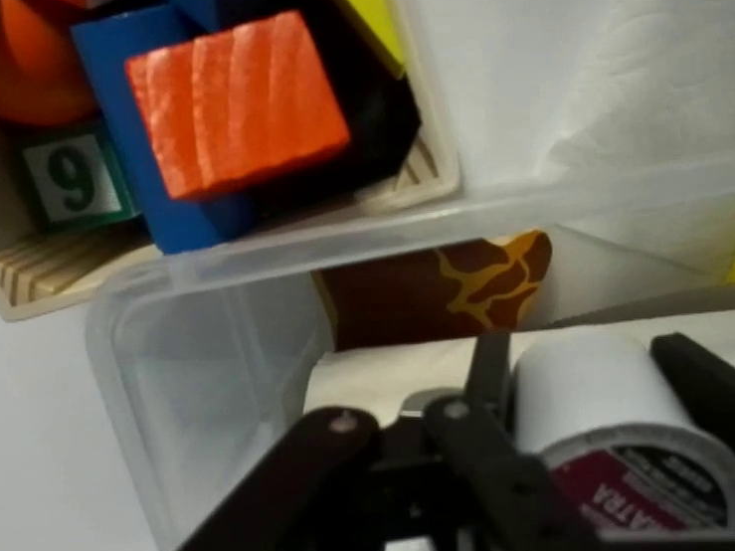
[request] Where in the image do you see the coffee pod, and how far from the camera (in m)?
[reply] (590, 383), 0.135 m
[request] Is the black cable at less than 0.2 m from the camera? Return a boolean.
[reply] The camera can't see the black cable from here.
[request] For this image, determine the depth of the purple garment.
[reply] I can't see the purple garment here.
